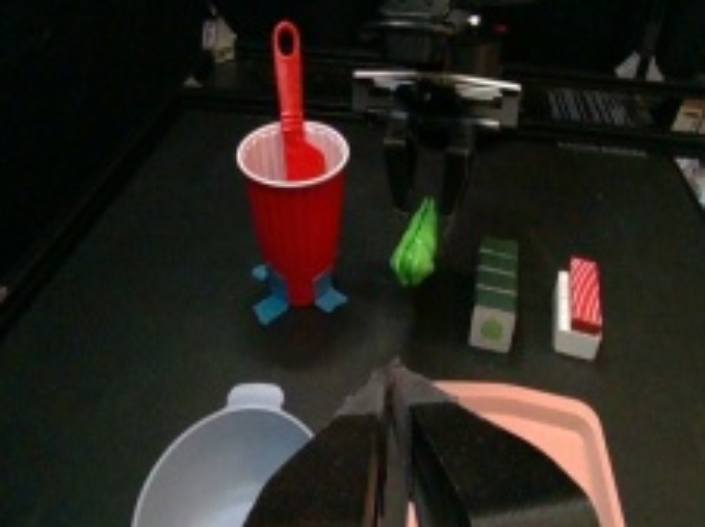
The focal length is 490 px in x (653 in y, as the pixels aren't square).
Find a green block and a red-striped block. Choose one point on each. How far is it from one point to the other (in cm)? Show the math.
Green block: pixel (491, 294), depth: about 47.7 cm
Red-striped block: pixel (584, 300), depth: about 49.4 cm
Gap across the image: about 9.9 cm
Depth gap = 49.4 - 47.7 = 1.7 cm
Distance = sqrt(gap across the image^2 + depth gap^2) = sqrt(9.9^2 + 1.7^2) = 10.0 cm
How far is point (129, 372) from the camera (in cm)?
46.8
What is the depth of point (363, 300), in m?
0.534
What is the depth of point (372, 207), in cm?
64.2
